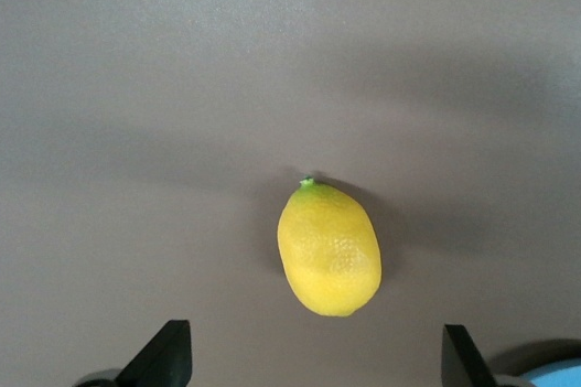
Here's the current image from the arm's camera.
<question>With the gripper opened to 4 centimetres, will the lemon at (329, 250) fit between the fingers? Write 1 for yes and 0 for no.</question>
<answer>0</answer>
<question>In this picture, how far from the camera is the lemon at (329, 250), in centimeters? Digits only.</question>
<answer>25.0</answer>
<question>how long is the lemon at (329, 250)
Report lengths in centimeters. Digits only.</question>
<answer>9.1</answer>
